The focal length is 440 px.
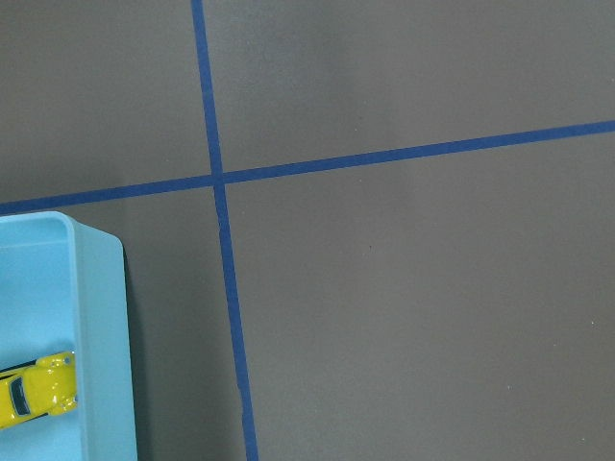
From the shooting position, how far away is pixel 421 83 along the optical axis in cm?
40.3

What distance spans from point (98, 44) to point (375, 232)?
30.2 centimetres

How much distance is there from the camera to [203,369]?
0.382 m

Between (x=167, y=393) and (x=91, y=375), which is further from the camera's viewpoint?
(x=167, y=393)

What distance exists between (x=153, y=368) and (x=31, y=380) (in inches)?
3.56

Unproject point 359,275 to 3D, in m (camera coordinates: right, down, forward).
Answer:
(0.046, 0.041, 0.390)

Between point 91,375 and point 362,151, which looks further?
point 362,151

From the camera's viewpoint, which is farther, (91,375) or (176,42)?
(176,42)

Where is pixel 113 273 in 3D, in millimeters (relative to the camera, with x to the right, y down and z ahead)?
(-156, 36, 356)

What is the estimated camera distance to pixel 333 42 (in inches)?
15.92

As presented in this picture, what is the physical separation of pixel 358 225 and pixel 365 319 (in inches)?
3.26

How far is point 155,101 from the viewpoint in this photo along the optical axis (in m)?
0.397

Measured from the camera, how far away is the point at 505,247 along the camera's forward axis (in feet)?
1.294

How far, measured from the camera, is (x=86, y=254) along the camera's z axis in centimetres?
30.4

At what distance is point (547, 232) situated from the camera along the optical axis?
39.6 cm

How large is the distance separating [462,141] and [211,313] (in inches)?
10.66

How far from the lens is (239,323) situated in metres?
0.386

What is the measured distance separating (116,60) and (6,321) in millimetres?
247

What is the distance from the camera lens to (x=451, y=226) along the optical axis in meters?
0.395

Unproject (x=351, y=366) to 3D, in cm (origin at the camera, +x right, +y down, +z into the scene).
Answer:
(3.8, 11.9, 38.5)

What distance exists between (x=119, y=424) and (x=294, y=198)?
22.6 centimetres
